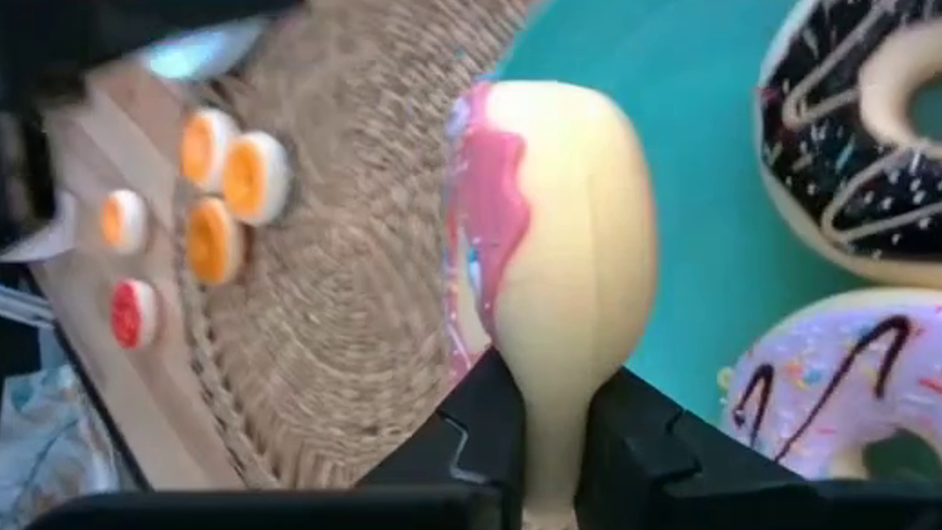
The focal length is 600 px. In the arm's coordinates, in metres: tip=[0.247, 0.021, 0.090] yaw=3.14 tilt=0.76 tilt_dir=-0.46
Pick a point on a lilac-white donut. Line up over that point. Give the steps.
Lilac-white donut: at (908, 405)
Spot straight below the gripper: (722, 318)
Gap right in the image ~ 0.050 m
Gap up in the image ~ -0.010 m
Image right, in the arm's axes = (cos(yaw), sin(yaw)) = (cos(3.14), sin(3.14)) = (-1.000, 0.002)
Image up, in the arm's axes = (-sin(yaw), cos(yaw)) = (-0.002, -1.000)
Move = gap right * image right + gap up * image up = 0.050 * (-1.000, 0.002) + (-0.010) * (-0.002, -1.000) = (-0.050, 0.010) m
Goal = tip + move = (0.247, 0.021) + (-0.050, 0.010) = (0.197, 0.031) m
Length of the move = sqrt((-0.050)**2 + 0.010**2) = 0.051 m
Lined up already (within 0.02 m)? 0.051 >= 0.02, so no
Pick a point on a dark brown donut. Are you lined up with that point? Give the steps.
Dark brown donut: at (935, 107)
Spot straight below the gripper: (722, 318)
Gap right in the image ~ 0.052 m
Gap up in the image ~ 0.053 m
Image right, in the arm's axes = (cos(yaw), sin(yaw)) = (cos(3.14), sin(3.14)) = (-1.000, 0.002)
Image up, in the arm's axes = (-sin(yaw), cos(yaw)) = (-0.002, -1.000)
Move = gap right * image right + gap up * image up = 0.052 * (-1.000, 0.002) + 0.053 * (-0.002, -1.000) = (-0.052, -0.053) m
Goal = tip + move = (0.247, 0.021) + (-0.052, -0.053) = (0.195, -0.032) m
Length of the move = sqrt((-0.052)**2 + (-0.053)**2) = 0.074 m
Lined up (within 0.02 m)? 0.074 >= 0.02, so no
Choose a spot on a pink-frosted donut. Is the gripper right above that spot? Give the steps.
Pink-frosted donut: at (543, 255)
Spot straight below the gripper: (722, 318)
Gap right in the image ~ 0.018 m (measured in the arm's xy plane; from this camera angle, the point appears left of the landing spot)
Gap up in the image ~ 0.021 m
Image right, in the arm's axes = (cos(yaw), sin(yaw)) = (cos(3.14), sin(3.14)) = (-1.000, 0.002)
Image up, in the arm's axes = (-sin(yaw), cos(yaw)) = (-0.002, -1.000)
Move = gap right * image right + gap up * image up = 0.018 * (-1.000, 0.002) + 0.021 * (-0.002, -1.000) = (-0.018, -0.021) m
Goal = tip + move = (0.247, 0.021) + (-0.018, -0.021) = (0.229, 0.000) m
Length of the move = sqrt((-0.018)**2 + (-0.021)**2) = 0.028 m
Lined up (within 0.02 m)? 0.028 >= 0.02, so no
